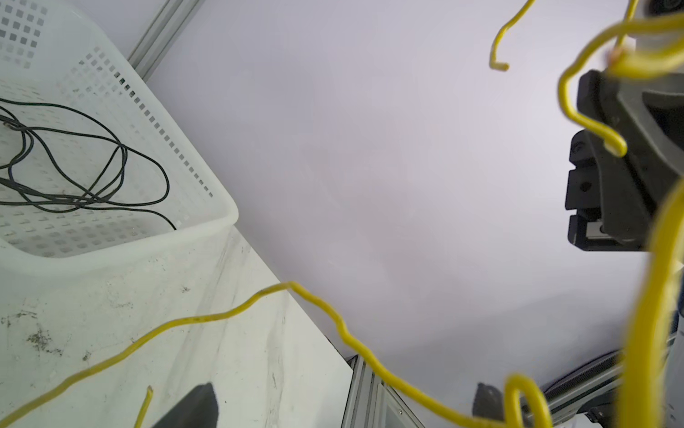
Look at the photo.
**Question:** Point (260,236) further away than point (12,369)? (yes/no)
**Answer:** yes

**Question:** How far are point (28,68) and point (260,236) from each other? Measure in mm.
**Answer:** 410 millimeters

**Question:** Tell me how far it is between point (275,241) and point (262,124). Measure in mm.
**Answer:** 227 millimeters

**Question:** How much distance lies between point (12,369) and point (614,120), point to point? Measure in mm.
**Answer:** 403 millimeters

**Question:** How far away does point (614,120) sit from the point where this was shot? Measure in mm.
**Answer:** 119 millimeters

